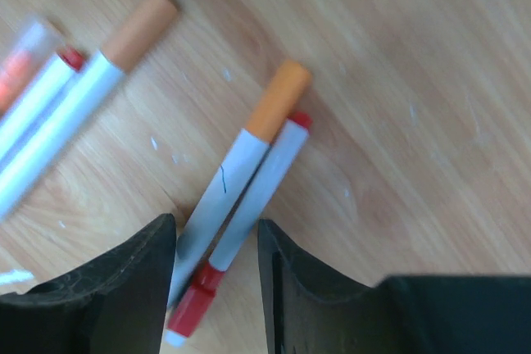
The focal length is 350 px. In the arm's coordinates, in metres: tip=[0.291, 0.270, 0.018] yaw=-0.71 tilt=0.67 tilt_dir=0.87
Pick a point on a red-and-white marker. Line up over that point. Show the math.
Red-and-white marker: pixel (188, 314)
Where the gripper would land: (215, 224)
Gap right in the image ~ -0.012 m
Gap up in the image ~ -0.039 m
Image right, in the arm's axes = (cos(yaw), sin(yaw)) = (cos(-0.71), sin(-0.71)) = (0.758, -0.652)
Image up, in the arm's axes = (-sin(yaw), cos(yaw)) = (0.652, 0.758)
Move = gap right * image right + gap up * image up = -0.012 * (0.758, -0.652) + (-0.039) * (0.652, 0.758) = (-0.035, -0.022) m
Target = tip + move = (0.291, 0.270) + (-0.035, -0.022) = (0.256, 0.248) m
Length of the move = sqrt((-0.035)**2 + (-0.022)**2) = 0.041 m
Lined up before the move (within 0.02 m)? 0.041 >= 0.02, so no
